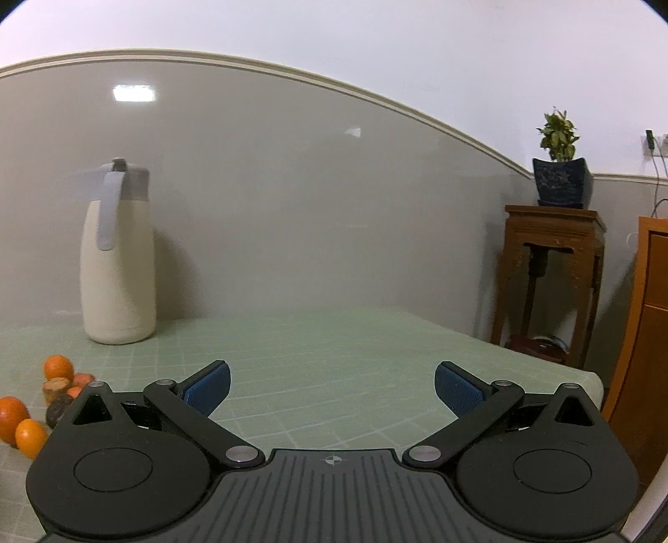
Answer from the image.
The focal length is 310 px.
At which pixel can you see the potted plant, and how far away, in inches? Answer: <560, 176>, 30 inches
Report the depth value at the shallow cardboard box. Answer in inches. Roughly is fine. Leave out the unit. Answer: not found
